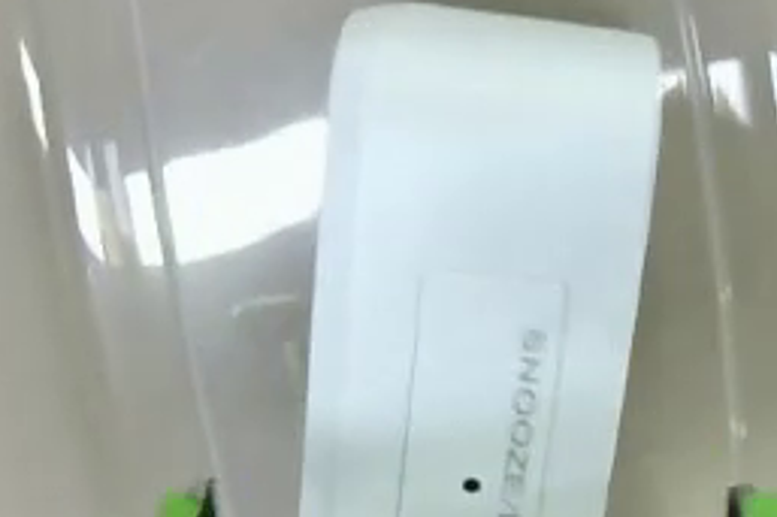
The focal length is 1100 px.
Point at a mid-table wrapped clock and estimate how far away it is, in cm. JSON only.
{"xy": [476, 379], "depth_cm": 15.6}
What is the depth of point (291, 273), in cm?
23.5
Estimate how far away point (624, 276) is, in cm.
15.1
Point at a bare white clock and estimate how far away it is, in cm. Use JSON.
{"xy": [479, 439], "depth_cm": 15.8}
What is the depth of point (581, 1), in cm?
21.6
